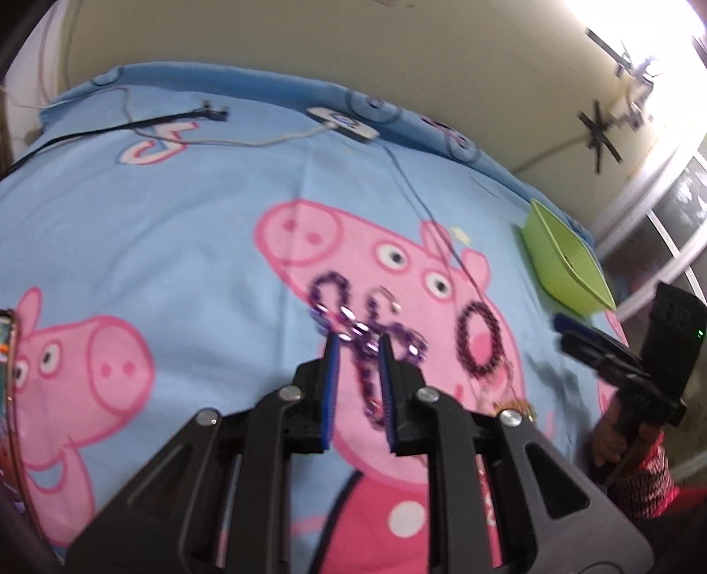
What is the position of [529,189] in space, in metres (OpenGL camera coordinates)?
(0.332, 0.176, -0.431)

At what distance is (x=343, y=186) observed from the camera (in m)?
0.241

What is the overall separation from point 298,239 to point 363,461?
14.5 cm

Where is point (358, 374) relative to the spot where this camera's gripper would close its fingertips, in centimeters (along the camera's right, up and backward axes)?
(0.1, -1.7, -1.4)

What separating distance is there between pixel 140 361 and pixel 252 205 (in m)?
0.132

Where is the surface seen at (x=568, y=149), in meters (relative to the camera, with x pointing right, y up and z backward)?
(0.439, 0.273, -0.387)

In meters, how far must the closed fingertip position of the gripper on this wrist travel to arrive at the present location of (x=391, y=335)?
0.044

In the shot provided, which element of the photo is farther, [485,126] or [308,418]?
[485,126]

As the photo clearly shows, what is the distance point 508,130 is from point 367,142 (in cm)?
27.6

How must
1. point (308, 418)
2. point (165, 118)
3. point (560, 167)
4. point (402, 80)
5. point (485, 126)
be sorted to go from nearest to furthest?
point (308, 418), point (165, 118), point (402, 80), point (485, 126), point (560, 167)

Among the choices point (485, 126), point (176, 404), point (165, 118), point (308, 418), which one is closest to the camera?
point (308, 418)

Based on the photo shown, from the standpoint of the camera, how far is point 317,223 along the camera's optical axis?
20.0 centimetres

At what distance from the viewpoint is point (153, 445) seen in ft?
0.262

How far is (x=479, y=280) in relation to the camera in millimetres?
240

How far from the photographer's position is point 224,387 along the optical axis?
112 millimetres

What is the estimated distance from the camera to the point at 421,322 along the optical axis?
0.602 ft

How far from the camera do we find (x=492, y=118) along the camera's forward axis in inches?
14.20

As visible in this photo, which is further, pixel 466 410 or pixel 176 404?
pixel 176 404

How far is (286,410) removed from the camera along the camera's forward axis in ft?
0.230

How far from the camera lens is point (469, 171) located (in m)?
0.391

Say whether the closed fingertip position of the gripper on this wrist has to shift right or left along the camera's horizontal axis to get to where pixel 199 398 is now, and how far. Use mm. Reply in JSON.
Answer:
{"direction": "left", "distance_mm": 74}

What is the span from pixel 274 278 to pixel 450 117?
388 millimetres

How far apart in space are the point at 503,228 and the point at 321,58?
35.2 cm

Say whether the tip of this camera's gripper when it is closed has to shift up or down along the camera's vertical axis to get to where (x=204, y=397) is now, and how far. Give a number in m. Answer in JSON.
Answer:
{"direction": "down", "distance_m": 0.020}

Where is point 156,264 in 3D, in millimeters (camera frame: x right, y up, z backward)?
(-119, 9, -129)

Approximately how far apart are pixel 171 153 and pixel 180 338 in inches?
7.01

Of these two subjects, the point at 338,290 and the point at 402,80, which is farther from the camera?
the point at 402,80
